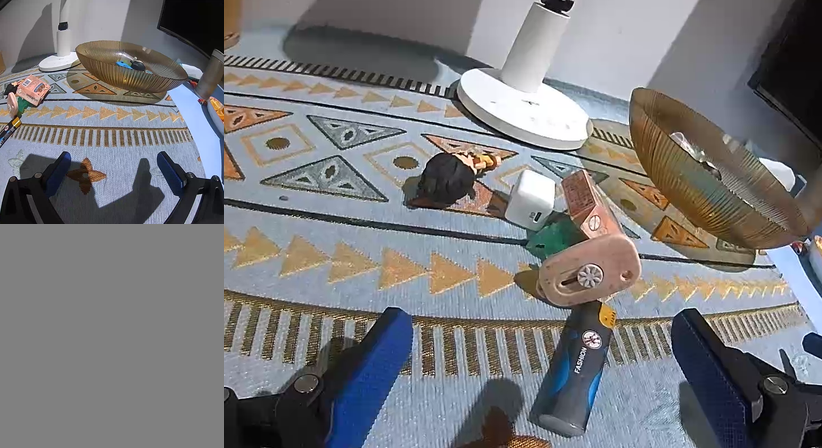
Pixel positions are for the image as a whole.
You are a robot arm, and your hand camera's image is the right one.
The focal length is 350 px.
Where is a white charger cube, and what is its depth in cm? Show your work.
Position in the image: (531, 199)
Edges: (520, 227), (543, 175)
Apparent size = sqrt((543 - 520)**2 + (227 - 175)**2) = 57 px
Physical size ~ 3.8 cm
Distance = focal length * physical size / apparent size = 350 * 3.8 / 57 = 23.3 cm
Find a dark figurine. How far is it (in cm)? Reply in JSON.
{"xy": [450, 179], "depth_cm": 20.2}
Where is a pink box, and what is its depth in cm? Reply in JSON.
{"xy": [589, 208], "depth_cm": 20.5}
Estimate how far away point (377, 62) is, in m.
0.334
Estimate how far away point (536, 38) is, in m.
0.340
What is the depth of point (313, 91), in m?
0.250
